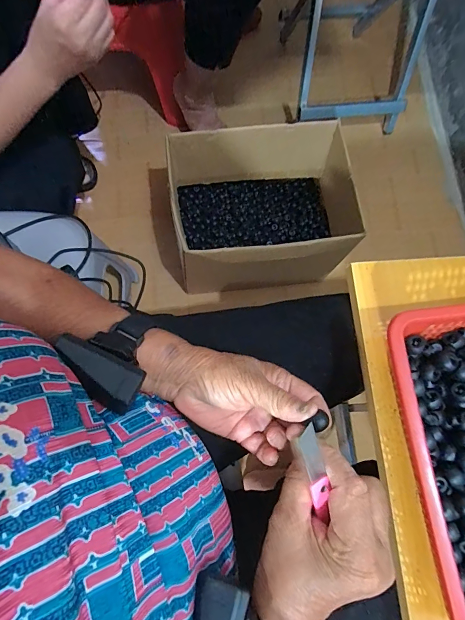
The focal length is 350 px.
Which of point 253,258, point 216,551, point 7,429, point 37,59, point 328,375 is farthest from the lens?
point 253,258

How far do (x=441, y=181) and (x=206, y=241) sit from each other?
72.9 centimetres

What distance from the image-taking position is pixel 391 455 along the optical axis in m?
0.339

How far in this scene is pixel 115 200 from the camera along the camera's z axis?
94.6 centimetres

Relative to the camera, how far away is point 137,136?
1034 mm

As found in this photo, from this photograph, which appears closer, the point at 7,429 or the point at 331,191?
the point at 7,429

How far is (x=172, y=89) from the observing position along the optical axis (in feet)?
3.121

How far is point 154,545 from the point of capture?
0.645ft

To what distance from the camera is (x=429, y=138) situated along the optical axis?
3.702 ft

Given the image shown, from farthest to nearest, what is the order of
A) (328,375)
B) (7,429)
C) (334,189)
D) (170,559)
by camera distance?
(334,189) > (328,375) > (170,559) > (7,429)

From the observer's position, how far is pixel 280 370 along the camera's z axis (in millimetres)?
314

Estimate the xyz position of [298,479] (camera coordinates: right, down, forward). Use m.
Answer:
(0.046, 0.121, 0.242)

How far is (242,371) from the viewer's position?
0.925 feet

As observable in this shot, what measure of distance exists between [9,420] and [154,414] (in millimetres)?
134

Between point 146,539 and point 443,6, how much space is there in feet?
4.897

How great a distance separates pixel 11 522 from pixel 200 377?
169 millimetres

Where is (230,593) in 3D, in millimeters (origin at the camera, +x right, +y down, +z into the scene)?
(-2, 182, 210)

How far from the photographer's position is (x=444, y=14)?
1.115 m

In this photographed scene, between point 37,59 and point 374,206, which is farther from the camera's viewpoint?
point 374,206

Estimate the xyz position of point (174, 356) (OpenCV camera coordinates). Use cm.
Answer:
(-5.1, 4.1, 29.3)

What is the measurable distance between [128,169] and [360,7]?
2.686ft

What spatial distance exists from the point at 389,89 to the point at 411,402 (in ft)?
3.965

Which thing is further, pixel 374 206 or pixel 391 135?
pixel 391 135
